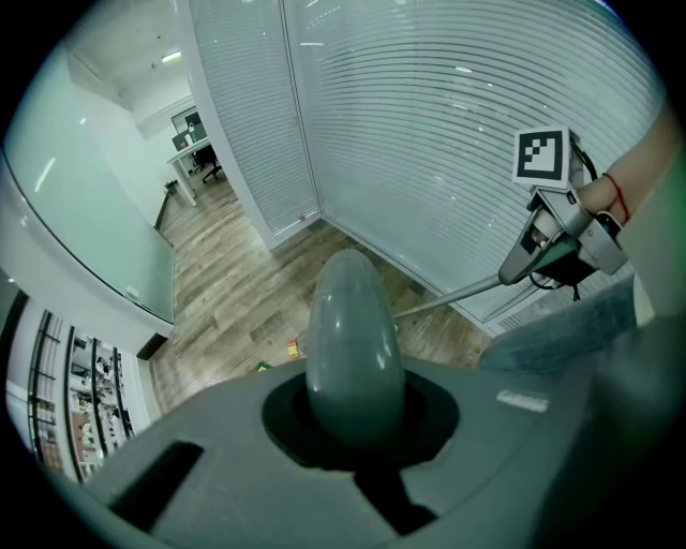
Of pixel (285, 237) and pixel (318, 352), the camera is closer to pixel (318, 352).
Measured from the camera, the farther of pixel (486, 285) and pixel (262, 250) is pixel (262, 250).
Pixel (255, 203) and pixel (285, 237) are 33.3 cm apart.
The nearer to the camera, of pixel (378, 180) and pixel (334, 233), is pixel (378, 180).
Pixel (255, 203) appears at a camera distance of 77.6 cm.
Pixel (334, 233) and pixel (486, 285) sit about 97.8 cm from each other.
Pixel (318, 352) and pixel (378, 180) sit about 73.0 cm from each other.
